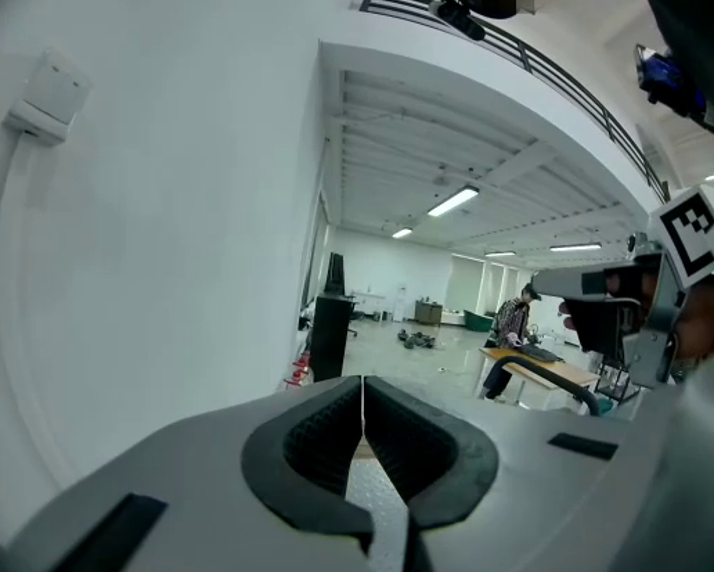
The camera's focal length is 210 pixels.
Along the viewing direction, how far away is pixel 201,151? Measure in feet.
About 1.2 feet
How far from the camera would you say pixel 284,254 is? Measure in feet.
About 4.3 feet
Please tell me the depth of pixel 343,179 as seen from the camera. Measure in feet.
About 10.6 feet
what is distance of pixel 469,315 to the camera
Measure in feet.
About 19.1 feet
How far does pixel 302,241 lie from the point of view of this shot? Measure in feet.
About 6.0 feet
